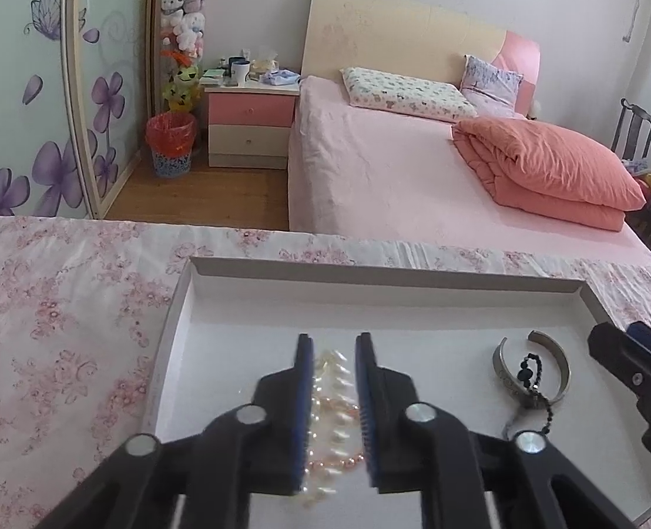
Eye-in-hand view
What distance separates the shallow white tray seen at (394, 302) from the camera? Answer: 24.7 cm.
Under 82 cm from the camera, the nightstand seen at (251, 121)? Answer yes or no. Answer: No.
Pick the farther one: the pink bed seen at (424, 167) or the red bin seen at (170, 144). Answer: The red bin.
Q: distance between the pink bed seen at (424, 167) and the shallow white tray seen at (394, 302)? Answer: 103.3 cm.
Give me the range from the camera to the spot at pixel (467, 229). Answer: 93.0 cm.
